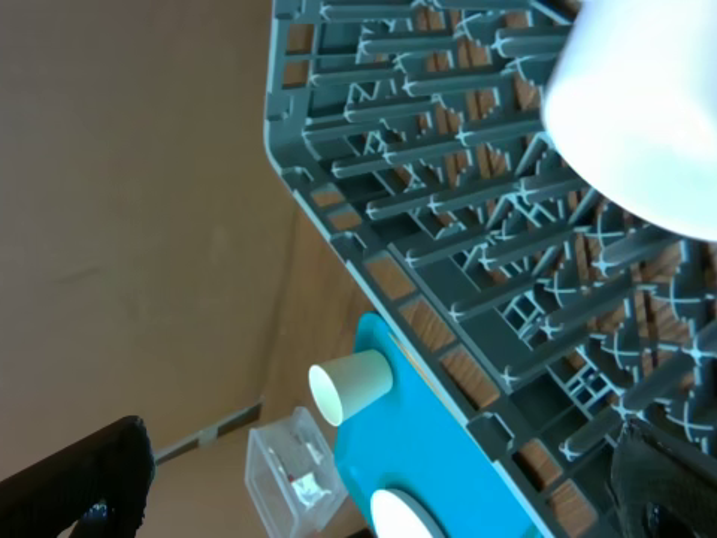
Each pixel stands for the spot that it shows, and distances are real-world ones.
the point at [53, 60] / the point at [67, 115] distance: 2.1 in
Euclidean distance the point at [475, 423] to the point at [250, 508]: 46.8 in
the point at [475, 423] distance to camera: 13.1 in
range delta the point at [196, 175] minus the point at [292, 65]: 5.3 in
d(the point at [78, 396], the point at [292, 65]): 24.6 in
